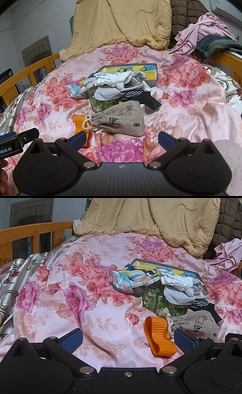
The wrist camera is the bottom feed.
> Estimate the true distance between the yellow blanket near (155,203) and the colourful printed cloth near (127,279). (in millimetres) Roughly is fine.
About 994 millimetres.
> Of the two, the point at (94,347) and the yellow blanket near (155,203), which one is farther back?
It would be the yellow blanket near (155,203).
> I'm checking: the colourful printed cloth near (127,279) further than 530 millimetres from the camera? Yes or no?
No
